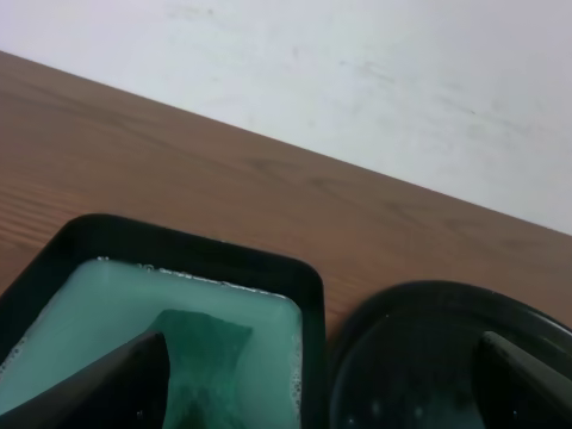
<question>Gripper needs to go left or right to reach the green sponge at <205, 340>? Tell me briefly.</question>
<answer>Left.</answer>
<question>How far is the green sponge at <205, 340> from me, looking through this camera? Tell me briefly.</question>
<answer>It's about 240 millimeters away.</answer>
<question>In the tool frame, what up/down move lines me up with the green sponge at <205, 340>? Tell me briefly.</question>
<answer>Shift 104 millimeters down.</answer>
